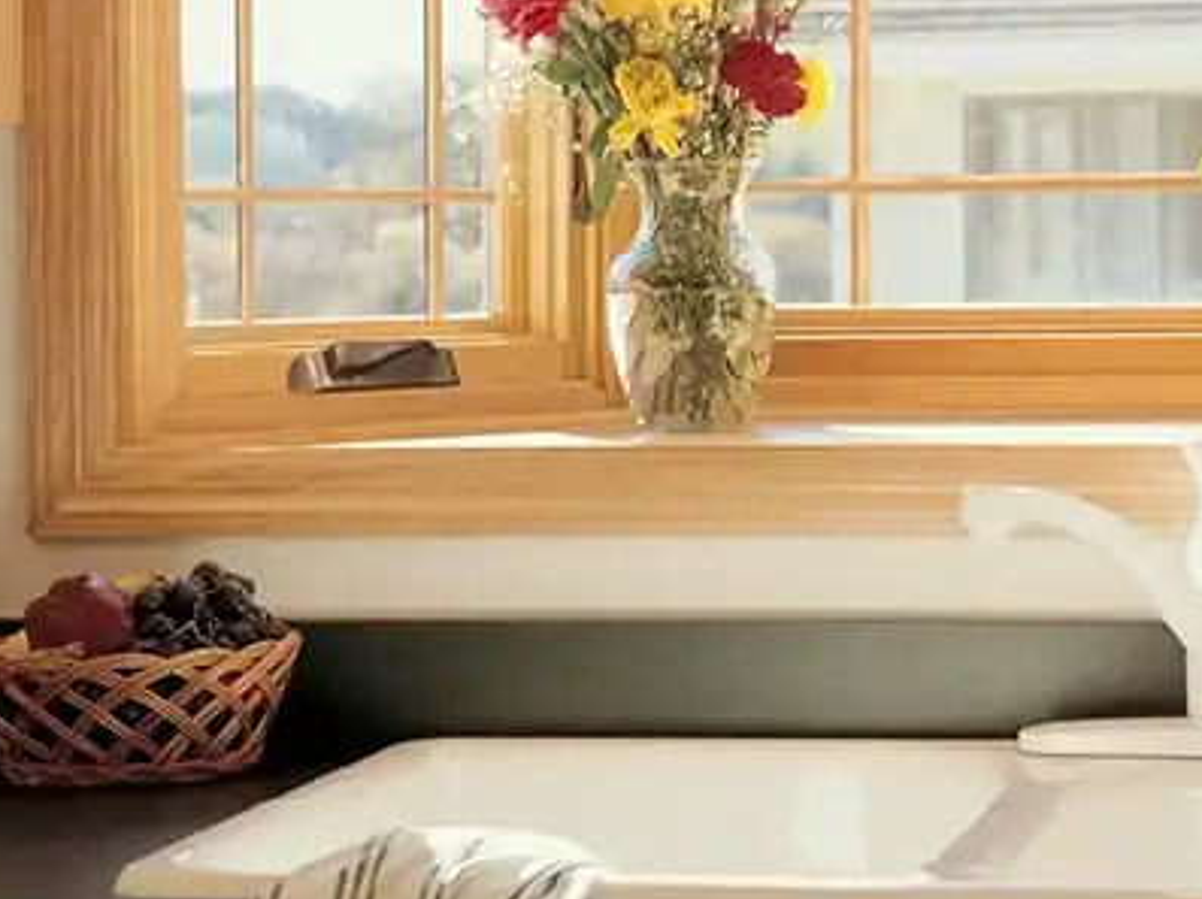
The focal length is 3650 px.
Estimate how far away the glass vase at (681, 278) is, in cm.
274.8
